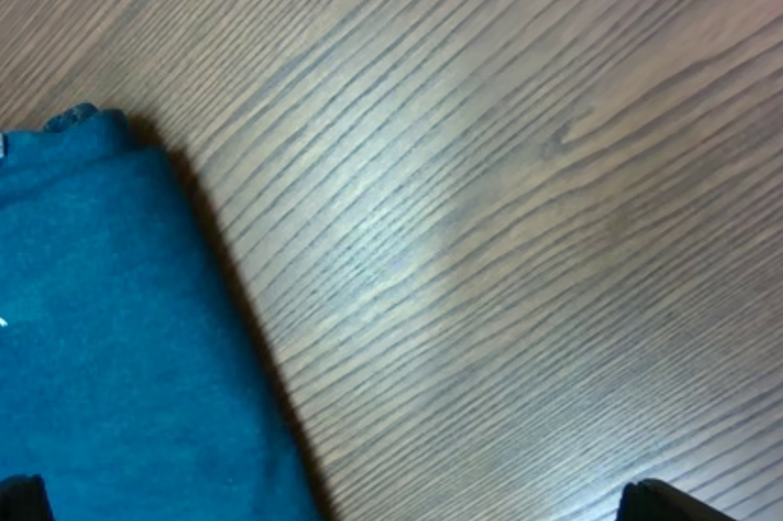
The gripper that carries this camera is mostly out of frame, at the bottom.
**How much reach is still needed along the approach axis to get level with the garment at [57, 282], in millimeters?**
211

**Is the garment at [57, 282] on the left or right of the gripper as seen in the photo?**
left

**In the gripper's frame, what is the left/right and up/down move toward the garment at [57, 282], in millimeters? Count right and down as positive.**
[-142, 55]

